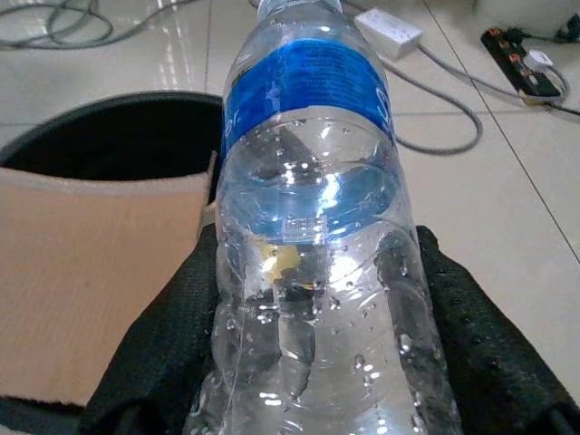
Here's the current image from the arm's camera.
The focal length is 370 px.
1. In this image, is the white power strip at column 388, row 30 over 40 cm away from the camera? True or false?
true
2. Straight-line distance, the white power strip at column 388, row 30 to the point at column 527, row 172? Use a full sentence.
Measured point to point, the white power strip at column 388, row 30 and the point at column 527, row 172 are 42.3 cm apart.
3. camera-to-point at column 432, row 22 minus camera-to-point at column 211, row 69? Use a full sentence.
The distance from the camera to the point at column 432, row 22 minus the distance to the point at column 211, row 69 comes out to 14.5 cm.
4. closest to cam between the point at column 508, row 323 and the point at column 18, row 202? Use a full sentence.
Of the point at column 508, row 323 and the point at column 18, row 202, the lower depth value goes to the point at column 508, row 323.
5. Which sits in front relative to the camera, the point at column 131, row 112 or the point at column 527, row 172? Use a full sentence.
The nearer to the camera, of the point at column 131, row 112 and the point at column 527, row 172, is the point at column 131, row 112.
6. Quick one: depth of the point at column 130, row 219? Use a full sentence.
The distance from the camera to the point at column 130, row 219 is 24.2 cm.
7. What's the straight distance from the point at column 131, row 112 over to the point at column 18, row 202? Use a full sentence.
Measured point to point, the point at column 131, row 112 and the point at column 18, row 202 are 11.1 cm apart.
